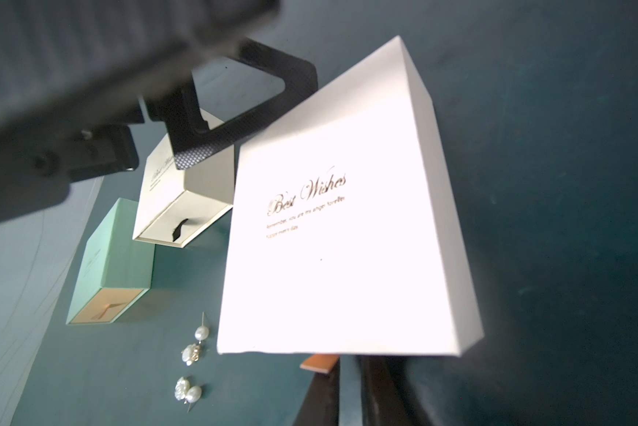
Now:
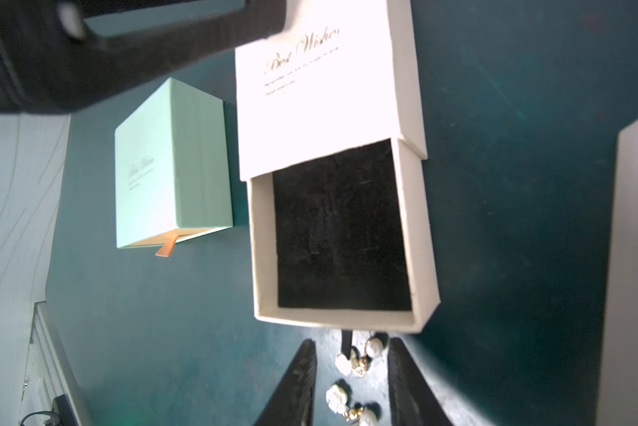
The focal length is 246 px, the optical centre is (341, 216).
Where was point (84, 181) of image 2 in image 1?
[69, 298]
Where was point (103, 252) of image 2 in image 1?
[67, 354]
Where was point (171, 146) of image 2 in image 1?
[110, 237]
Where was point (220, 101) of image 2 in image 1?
hidden
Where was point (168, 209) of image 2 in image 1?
[99, 277]
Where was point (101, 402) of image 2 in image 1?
out of view
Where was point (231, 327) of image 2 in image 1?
[137, 368]
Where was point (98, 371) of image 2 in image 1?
out of view
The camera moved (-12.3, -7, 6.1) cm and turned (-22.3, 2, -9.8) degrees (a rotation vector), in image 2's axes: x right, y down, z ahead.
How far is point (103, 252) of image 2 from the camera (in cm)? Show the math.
Match in image 1: (67, 354)
Lens distortion: small, but non-square pixels can throw off triangulation
Depth: about 30.9 cm
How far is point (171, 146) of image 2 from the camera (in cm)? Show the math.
Match in image 1: (110, 237)
Lens distortion: small
Without the rotation = (110, 237) rotated by (22.3, -2, 9.8) degrees = (82, 92)
Disparity in x = 82 - 171 = -89 px
Pixels from centre = 82 - 341 = -259 px
Depth = (focal length * move right - pixels from centre * move ahead) / disparity = (246 * (-12.3) - (-259) * 6.1) / (-89) = (-3025.8 - (-1579.9)) / (-89) = -1445.9 / (-89) = 16.2 cm
